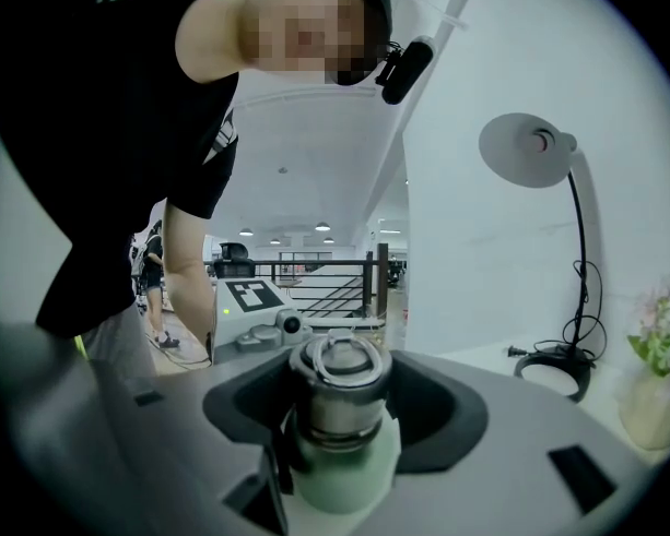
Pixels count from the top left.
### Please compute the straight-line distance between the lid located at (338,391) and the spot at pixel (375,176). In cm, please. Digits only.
248.4

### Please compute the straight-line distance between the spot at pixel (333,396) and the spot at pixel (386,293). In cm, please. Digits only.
233.8

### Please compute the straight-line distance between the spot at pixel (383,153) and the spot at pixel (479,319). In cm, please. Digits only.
189.9

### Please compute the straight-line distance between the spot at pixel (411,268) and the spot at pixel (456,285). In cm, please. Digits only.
53.1

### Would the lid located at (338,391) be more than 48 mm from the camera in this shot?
Yes.

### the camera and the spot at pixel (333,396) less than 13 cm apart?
Yes.

